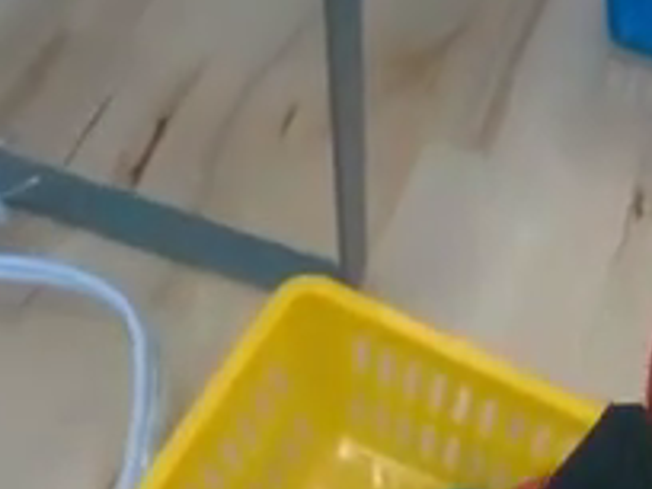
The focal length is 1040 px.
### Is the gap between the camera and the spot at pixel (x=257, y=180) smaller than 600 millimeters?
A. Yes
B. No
A

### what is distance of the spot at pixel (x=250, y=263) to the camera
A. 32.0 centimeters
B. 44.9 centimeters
A

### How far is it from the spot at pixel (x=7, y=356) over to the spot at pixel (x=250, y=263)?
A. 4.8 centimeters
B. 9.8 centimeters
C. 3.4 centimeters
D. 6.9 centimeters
D

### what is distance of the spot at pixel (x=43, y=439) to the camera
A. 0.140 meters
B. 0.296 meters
B

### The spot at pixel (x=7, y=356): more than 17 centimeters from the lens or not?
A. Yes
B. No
A

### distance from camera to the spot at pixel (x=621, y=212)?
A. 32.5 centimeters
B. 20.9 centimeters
A

